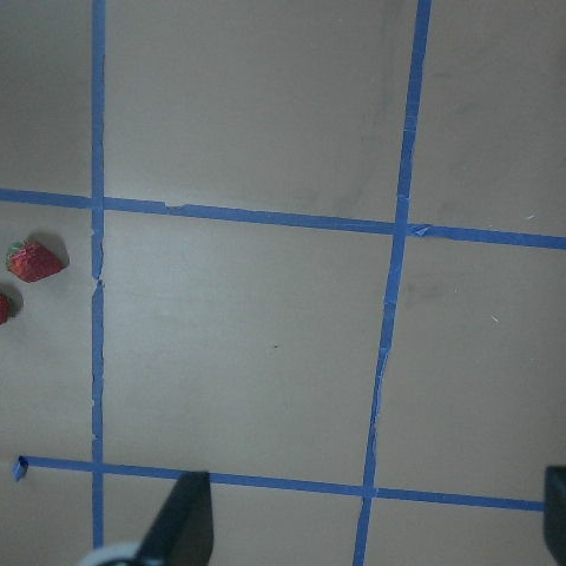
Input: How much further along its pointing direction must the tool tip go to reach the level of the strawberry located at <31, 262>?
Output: 26.4 centimeters
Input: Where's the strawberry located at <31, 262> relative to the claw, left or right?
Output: left
